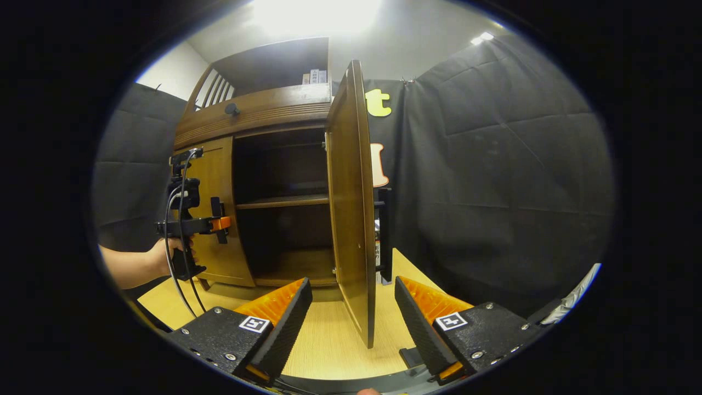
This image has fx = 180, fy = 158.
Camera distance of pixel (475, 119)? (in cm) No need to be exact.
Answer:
53 cm or so.
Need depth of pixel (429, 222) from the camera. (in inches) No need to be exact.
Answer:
The camera is 33 in from pixel (429, 222).
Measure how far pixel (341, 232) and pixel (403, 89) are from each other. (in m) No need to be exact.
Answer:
Straight line: 1.35 m.
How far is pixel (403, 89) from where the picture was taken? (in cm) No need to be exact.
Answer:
The camera is 107 cm from pixel (403, 89).
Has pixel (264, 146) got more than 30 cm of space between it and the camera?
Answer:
Yes
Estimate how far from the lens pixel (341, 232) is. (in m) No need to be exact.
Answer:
Approximately 0.33 m.
